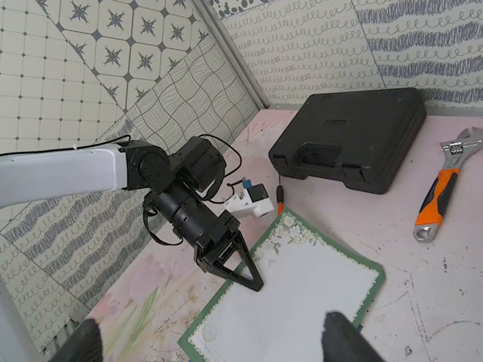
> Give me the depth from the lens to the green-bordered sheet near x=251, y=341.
around 492 millimeters
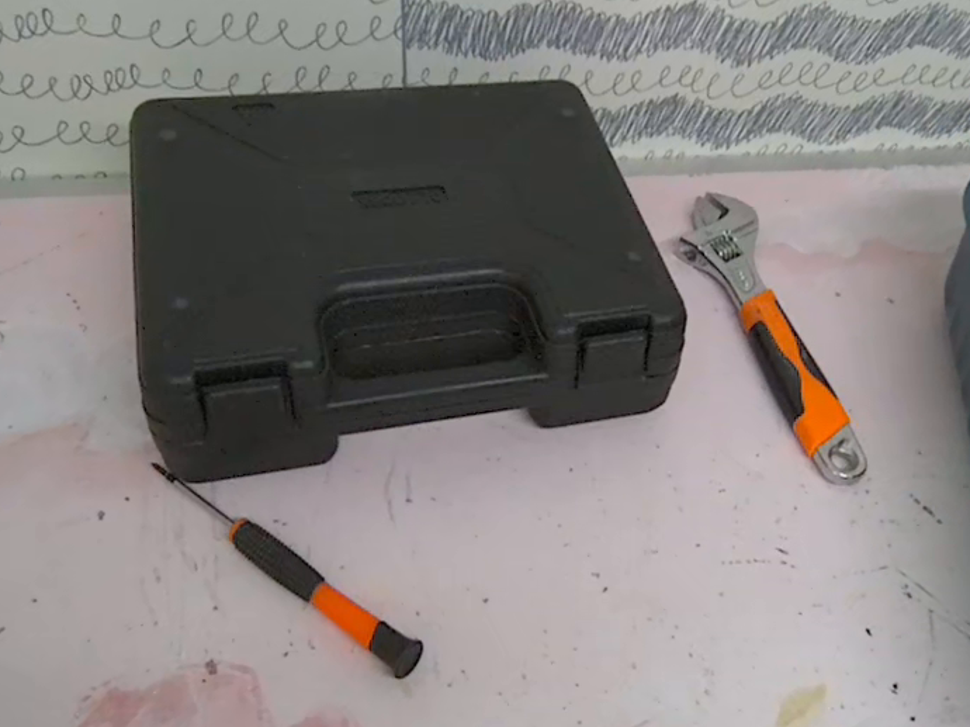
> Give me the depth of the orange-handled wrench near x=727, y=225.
around 539 millimeters
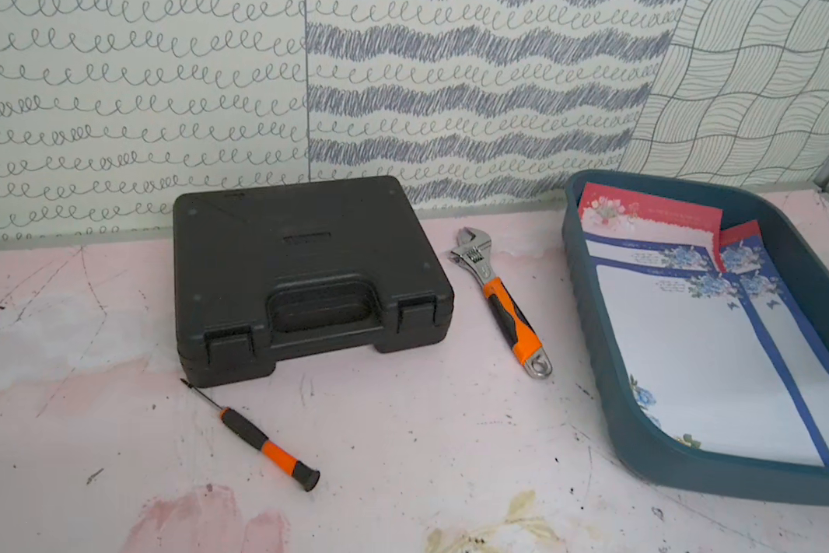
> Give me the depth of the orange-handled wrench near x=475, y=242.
around 585 millimeters
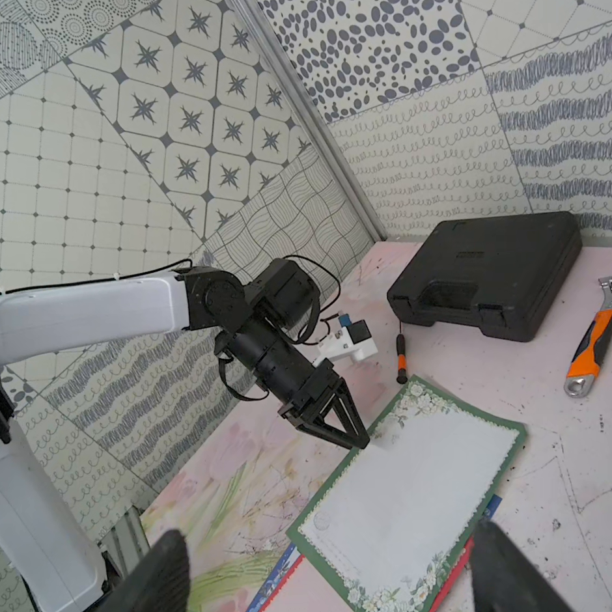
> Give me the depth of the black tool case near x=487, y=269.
around 605 millimeters
